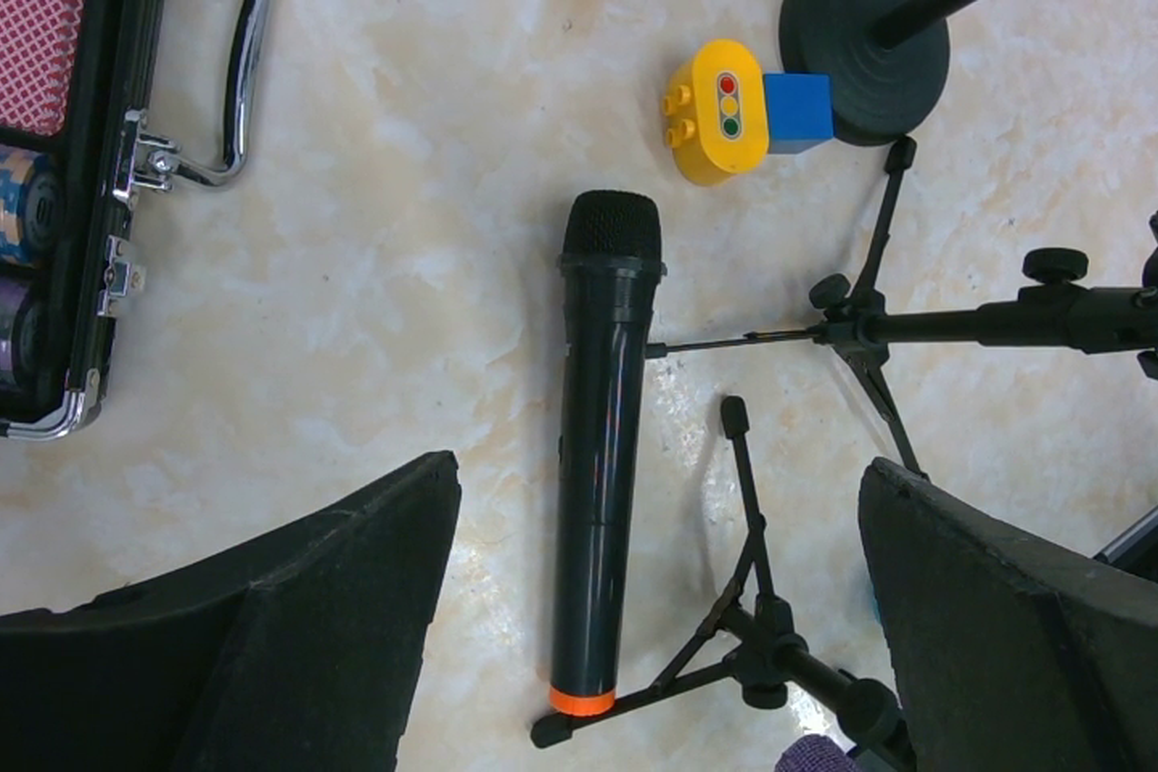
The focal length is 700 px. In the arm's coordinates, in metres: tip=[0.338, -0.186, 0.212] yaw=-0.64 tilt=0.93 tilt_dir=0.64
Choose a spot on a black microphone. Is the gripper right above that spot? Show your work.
Black microphone: at (608, 261)
Where the gripper would land: (501, 426)
Error right in the image ≈ 0.037 m
Error up in the image ≈ 0.072 m
Image right, in the arm's axes = (cos(yaw), sin(yaw)) = (cos(-0.64), sin(-0.64)) = (0.802, -0.597)
Image up, in the arm's axes = (-sin(yaw), cos(yaw)) = (0.597, 0.802)
Move = error right × image right + error up × image up = 0.037 × (0.802, -0.597) + 0.072 × (0.597, 0.802) = (0.073, 0.036) m
New position = tip + move = (0.338, -0.186) + (0.073, 0.036) = (0.411, -0.150) m
Distance to move = √(0.073² + 0.036²) = 0.081 m
Lined up (within 0.02 m)? 0.081 ≥ 0.02, so no
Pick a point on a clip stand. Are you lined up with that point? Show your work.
Clip stand: at (769, 663)
Where the gripper would land: (501, 426)
Error right in the image ≈ 0.111 m
Error up in the image ≈ -0.106 m
Image right, in the arm's axes = (cos(yaw), sin(yaw)) = (cos(-0.64), sin(-0.64)) = (0.802, -0.597)
Image up, in the arm's axes = (-sin(yaw), cos(yaw)) = (0.597, 0.802)
Move = error right × image right + error up × image up = 0.111 × (0.802, -0.597) + (-0.106) × (0.597, 0.802) = (0.026, -0.151) m
New position = tip + move = (0.338, -0.186) + (0.026, -0.151) = (0.364, -0.337) m
Distance to move = √(0.026² + (-0.151)²) = 0.153 m
Lined up (within 0.02 m)? 0.153 ≥ 0.02, so no
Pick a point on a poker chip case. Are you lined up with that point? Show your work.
Poker chip case: at (60, 151)
Where the gripper would land: (501, 426)
Error right in the image ≈ -0.160 m
Error up in the image ≈ 0.099 m
Image right, in the arm's axes = (cos(yaw), sin(yaw)) = (cos(-0.64), sin(-0.64)) = (0.802, -0.597)
Image up, in the arm's axes = (-sin(yaw), cos(yaw)) = (0.597, 0.802)
Move = error right × image right + error up × image up = -0.160 × (0.802, -0.597) + 0.099 × (0.597, 0.802) = (-0.069, 0.175) m
New position = tip + move = (0.338, -0.186) + (-0.069, 0.175) = (0.269, -0.011) m
Distance to move = √((-0.069)² + 0.175²) = 0.188 m
Lined up (within 0.02 m)? 0.188 ≥ 0.02, so no
